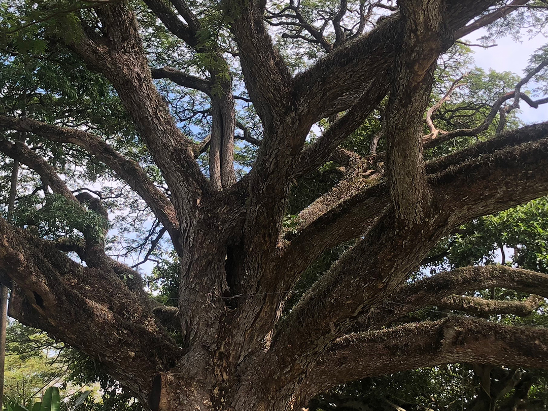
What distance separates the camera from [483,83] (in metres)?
16.3

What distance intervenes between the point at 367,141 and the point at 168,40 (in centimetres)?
527

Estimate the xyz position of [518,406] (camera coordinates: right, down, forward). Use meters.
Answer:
(6.00, 4.94, 18.90)

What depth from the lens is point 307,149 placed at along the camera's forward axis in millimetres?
10709

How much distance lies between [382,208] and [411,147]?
2.28 metres

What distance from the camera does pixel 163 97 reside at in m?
12.6

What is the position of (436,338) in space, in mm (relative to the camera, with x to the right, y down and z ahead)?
(2310, 1896, 10996)

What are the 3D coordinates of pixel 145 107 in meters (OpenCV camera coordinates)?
(-1.89, -1.41, 11.47)

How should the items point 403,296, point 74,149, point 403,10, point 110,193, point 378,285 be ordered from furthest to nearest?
point 110,193, point 74,149, point 403,296, point 378,285, point 403,10

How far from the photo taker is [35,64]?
1130cm

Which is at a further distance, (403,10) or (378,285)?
(378,285)

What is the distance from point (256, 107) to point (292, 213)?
273 inches

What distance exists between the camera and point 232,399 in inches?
412

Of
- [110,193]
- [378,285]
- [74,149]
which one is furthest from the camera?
[110,193]

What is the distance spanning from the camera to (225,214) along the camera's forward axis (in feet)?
36.9

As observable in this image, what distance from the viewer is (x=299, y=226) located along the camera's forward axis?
11.9 meters

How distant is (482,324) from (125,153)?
749cm

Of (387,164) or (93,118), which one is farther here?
(93,118)

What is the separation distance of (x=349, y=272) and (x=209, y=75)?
569 cm

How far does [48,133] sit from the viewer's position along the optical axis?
11959mm

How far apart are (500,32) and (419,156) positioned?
6076mm

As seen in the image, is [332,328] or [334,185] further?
[334,185]

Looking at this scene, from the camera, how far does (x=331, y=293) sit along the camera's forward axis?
9.70m
